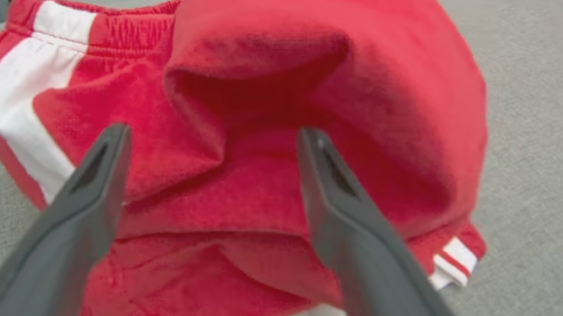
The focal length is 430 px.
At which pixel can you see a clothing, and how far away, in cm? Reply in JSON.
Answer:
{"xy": [273, 61], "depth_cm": 9.6}

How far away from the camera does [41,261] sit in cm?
6.6

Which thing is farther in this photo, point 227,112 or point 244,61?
point 227,112

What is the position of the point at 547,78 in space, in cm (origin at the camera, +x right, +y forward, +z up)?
(21.1, 36.1, 6.4)

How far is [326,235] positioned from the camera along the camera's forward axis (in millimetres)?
87

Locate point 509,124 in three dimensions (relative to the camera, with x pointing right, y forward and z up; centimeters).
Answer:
(15.4, 30.9, 2.4)

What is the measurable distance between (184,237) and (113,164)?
0.061 m

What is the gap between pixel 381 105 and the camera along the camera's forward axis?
9.9 centimetres

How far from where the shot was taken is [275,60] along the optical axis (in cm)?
9.6

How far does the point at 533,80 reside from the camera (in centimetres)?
35.5

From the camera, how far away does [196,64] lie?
0.096 meters

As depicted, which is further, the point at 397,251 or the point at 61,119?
the point at 61,119

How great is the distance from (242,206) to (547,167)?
0.782 ft

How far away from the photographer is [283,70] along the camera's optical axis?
10.2 cm

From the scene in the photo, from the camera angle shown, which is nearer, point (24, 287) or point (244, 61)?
point (24, 287)

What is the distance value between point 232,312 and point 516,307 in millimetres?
143

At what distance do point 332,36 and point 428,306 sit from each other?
0.054 m

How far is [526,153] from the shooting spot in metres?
0.292
